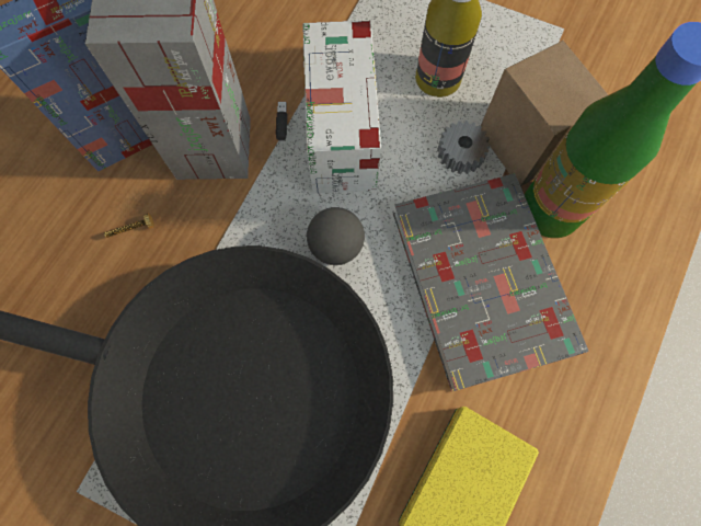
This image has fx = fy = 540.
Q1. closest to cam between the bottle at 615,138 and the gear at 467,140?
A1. the bottle

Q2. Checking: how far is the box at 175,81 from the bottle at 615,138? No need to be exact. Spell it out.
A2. thirty-one centimetres

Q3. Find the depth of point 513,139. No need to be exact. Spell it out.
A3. forty-nine centimetres

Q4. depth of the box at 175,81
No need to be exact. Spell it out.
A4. thirty-eight centimetres

